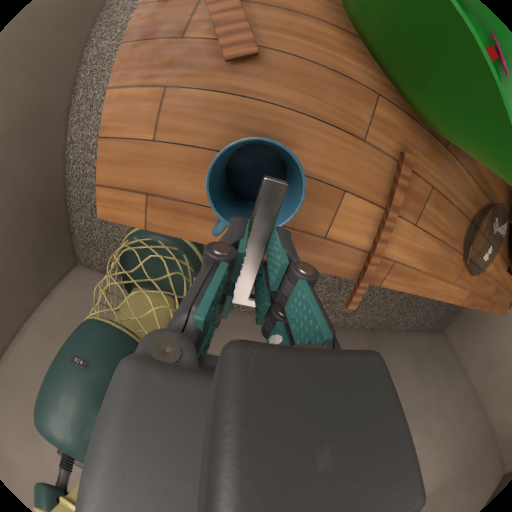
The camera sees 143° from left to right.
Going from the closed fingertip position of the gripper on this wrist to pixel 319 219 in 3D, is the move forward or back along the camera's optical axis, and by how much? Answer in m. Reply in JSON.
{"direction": "forward", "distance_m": 0.189}

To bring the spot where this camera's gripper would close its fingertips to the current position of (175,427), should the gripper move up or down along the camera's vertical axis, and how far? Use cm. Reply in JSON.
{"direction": "down", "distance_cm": 2.7}

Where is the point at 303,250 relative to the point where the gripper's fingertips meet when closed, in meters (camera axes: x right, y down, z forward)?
(0.087, -0.016, 0.220)

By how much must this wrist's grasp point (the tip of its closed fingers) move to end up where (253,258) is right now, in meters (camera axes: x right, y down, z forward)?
(0.001, -0.005, 0.008)

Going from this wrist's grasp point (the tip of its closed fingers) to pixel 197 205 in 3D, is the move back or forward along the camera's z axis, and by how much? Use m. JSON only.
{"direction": "forward", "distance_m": 0.178}

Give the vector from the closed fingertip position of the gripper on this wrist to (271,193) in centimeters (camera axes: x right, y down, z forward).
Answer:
(1.2, -4.5, -1.5)

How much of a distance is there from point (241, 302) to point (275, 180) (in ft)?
0.328

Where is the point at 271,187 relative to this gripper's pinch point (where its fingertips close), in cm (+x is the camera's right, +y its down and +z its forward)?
(1.2, -4.8, -1.7)

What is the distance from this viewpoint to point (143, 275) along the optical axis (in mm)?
1015

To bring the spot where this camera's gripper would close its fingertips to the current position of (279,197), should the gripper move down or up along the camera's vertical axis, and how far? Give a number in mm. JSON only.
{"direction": "up", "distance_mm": 42}

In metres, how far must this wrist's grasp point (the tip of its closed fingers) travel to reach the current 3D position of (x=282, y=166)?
0.200

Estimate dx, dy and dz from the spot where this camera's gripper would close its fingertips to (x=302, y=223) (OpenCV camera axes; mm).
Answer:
(79, -60, 194)

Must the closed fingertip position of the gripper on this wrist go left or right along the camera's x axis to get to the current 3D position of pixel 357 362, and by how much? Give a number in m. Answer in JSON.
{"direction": "right", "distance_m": 0.020}

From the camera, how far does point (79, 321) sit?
2.947 ft

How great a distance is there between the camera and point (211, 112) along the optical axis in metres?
0.238

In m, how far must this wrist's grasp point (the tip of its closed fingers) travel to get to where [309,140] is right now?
0.229

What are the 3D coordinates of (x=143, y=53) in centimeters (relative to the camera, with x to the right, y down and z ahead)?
(-17.6, -31.7, 17.1)

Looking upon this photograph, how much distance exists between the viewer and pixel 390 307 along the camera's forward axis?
1.470 meters
